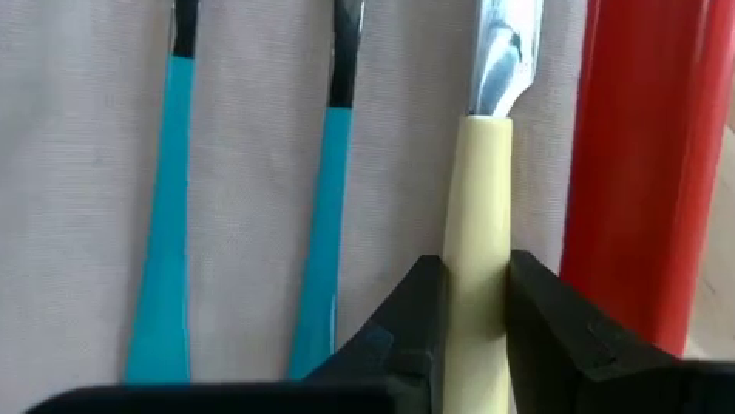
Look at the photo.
Distance from camera to the cream-handled knife at pixel (482,241): does it exceed 0.04 metres?
yes

Find the distance between the pale napkin at pixel (57,156) and the camera.
0.101 metres

Is the spot at (609,342) or the spot at (275,184) the nearer one?
the spot at (609,342)

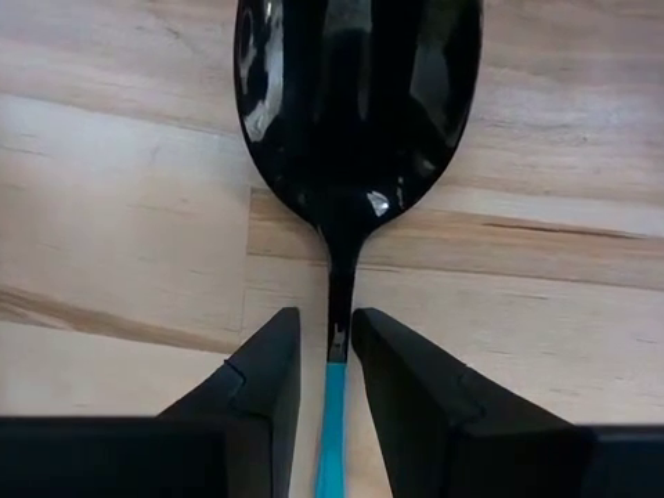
Distance from camera to the blue handle at pixel (332,429): does it exceed 0.078 metres?
yes

Find the distance between the spot at (547,237) and the camera.
0.103 metres

Is the spot at (235,209) or the spot at (436,466) the nearer one?
the spot at (436,466)

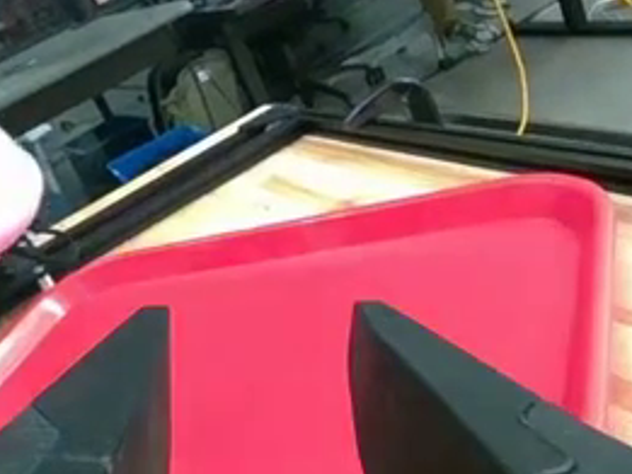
Distance from camera to the spot at (289,83): does it exceed 6 metres?
no

Find the distance between the spot at (71,301) and the camera.
0.659 metres

Is the spot at (345,206) or the spot at (483,371) the nearer one?
the spot at (483,371)

